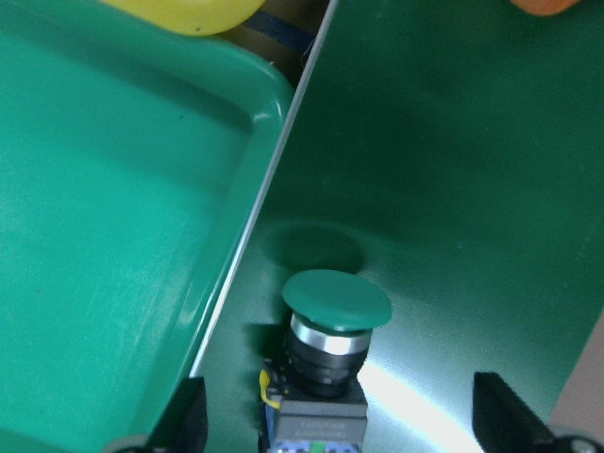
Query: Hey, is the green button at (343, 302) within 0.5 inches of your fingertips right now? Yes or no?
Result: No
